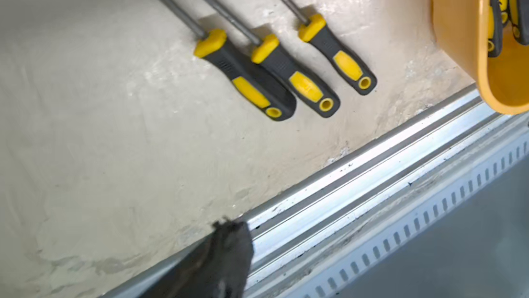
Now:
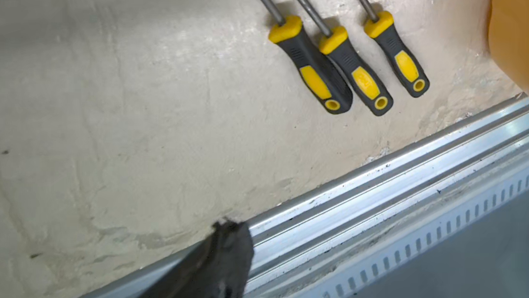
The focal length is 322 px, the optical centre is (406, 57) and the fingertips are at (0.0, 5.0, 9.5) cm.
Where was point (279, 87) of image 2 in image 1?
[218, 101]
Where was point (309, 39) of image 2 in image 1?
[237, 50]
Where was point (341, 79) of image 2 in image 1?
[280, 86]
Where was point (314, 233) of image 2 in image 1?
[284, 239]
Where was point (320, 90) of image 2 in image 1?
[257, 99]
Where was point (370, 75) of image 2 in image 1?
[310, 78]
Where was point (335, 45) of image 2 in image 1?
[267, 53]
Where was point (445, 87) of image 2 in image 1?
[397, 81]
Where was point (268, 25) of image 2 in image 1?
[193, 41]
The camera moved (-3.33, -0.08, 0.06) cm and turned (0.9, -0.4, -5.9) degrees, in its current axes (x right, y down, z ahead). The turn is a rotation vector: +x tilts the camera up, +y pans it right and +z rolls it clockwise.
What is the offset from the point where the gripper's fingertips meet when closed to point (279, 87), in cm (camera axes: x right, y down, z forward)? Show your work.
Same point in image 1: (218, 101)
Lens distortion: small
Corrected for the turn = (218, 101) rotated by (-0.9, 0.4, 5.9) degrees = (217, 87)
Parallax in x = 217 − 279 = -62 px
Pixels from centre = 217 − 406 = -189 px
Depth = (focal length × move right − pixels from centre × move ahead) ÷ parallax = (322 × (-3.33) − (-189) × 0.06) ÷ (-62) = (-1072.26 − (-11.34)) ÷ (-62) = -1060.92 ÷ (-62) = 17.1 cm
Right of the camera = (x − centre x) × depth ÷ focal length = (279 − 406) × 17.1 ÷ 322 = -6.7 cm
Down from the camera = (y − centre y) × depth ÷ focal length = (87 − 57) × 17.1 ÷ 322 = 1.6 cm
From the fingertips = (right, down, depth) − fingertips = (-6.7, 1.6, 17.1) − (0.0, 5.0, 9.5) = (-6.7, -3.4, 7.6) cm
Would closing now pinch that exact spot? no
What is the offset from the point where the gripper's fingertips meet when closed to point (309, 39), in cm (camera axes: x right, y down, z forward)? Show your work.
Same point in image 1: (237, 50)
Lens distortion: small
Corrected for the turn = (237, 50) rotated by (-0.9, 0.4, 5.9) degrees = (241, 38)
Parallax in x = 241 − 309 = -68 px
Pixels from centre = 241 − 406 = -165 px
Depth = (focal length × move right − pixels from centre × move ahead) ÷ parallax = (322 × (-3.33) − (-165) × 0.06) ÷ (-68) = (-1072.26 − (-9.9)) ÷ (-68) = -1062.36 ÷ (-68) = 15.6 cm
Right of the camera = (x − centre x) × depth ÷ focal length = (309 − 406) × 15.6 ÷ 322 = -4.7 cm
Down from the camera = (y − centre y) × depth ÷ focal length = (39 − 57) × 15.6 ÷ 322 = -0.9 cm
From the fingertips = (right, down, depth) − fingertips = (-4.7, -0.9, 15.6) − (0.0, 5.0, 9.5) = (-4.7, -5.9, 6.1) cm
Would closing now pinch that exact spot? no
